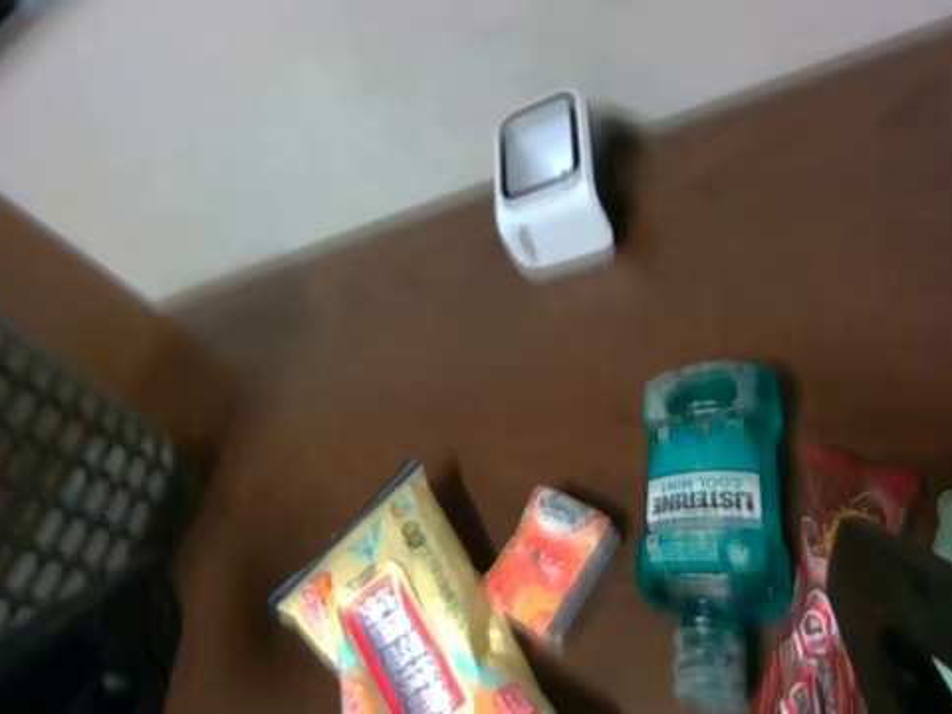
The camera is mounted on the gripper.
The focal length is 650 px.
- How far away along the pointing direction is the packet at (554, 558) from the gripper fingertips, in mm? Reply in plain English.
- To be level with the packet at (554, 558), the gripper must still advance 203 mm.
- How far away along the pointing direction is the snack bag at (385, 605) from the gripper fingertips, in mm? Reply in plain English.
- To be level with the snack bag at (385, 605), the gripper must still advance 203 mm.
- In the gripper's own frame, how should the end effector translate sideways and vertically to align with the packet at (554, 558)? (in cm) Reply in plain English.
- Aligning the claw with the packet at (554, 558) in gripper coordinates takes 3.7 cm to the right and 17.7 cm down.
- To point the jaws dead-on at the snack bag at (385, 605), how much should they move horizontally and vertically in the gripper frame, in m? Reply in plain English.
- The in-plane displacement from the gripper axis to the snack bag at (385, 605) amounts to 0.058 m to the left and 0.213 m down.
